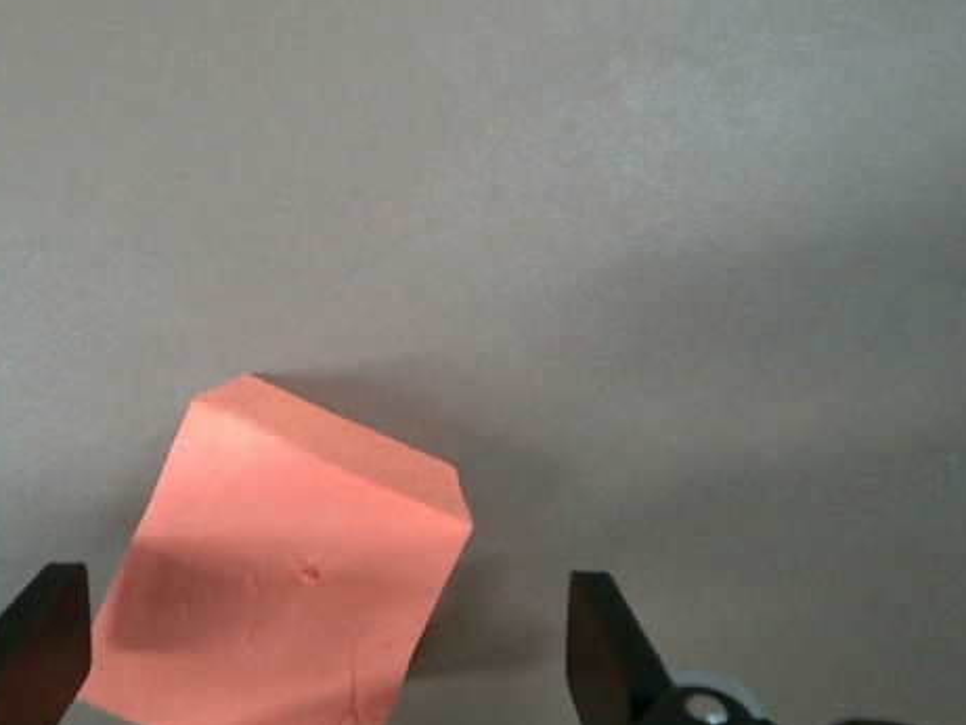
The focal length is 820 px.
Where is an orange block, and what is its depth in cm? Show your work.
Position in the image: (298, 543)
Edge pixels: (139, 527), (413, 648)
Size in pixels = √((413 - 139)² + (648 - 527)²) = 300 px
True size ≈ 5.5 cm
Distance from the camera = focal length × true size / size in pixels = 820 × 5.5 / 300 = 15.0 cm
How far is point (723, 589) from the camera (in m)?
0.203
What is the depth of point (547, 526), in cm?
20.5
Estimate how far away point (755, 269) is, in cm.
20.4
